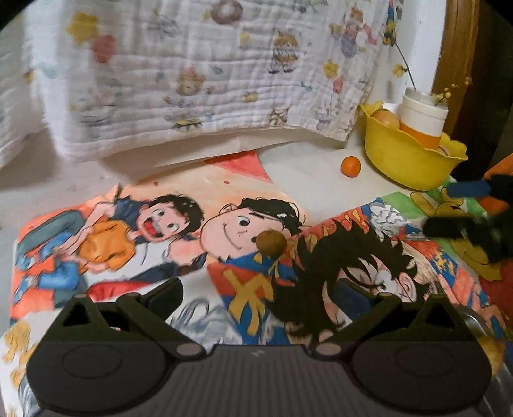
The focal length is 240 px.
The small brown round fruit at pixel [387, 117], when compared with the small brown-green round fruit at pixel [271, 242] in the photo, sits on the right.
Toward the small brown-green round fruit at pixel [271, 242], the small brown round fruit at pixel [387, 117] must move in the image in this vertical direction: down.
